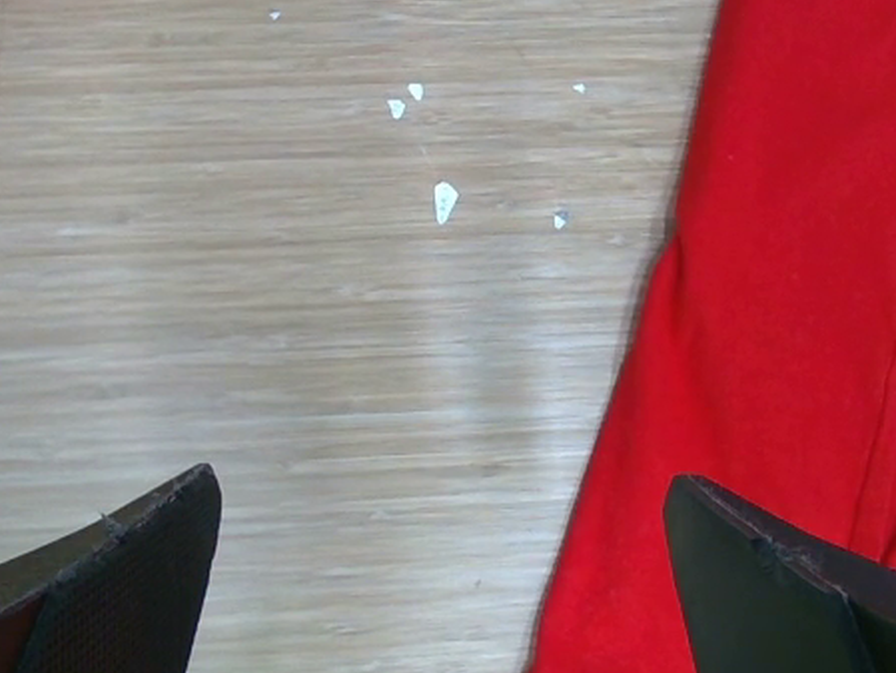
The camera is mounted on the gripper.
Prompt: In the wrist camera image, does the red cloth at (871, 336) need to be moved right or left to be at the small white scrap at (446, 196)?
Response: left

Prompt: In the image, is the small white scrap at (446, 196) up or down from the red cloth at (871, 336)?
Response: up

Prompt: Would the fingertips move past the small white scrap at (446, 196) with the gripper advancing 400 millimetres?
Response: yes

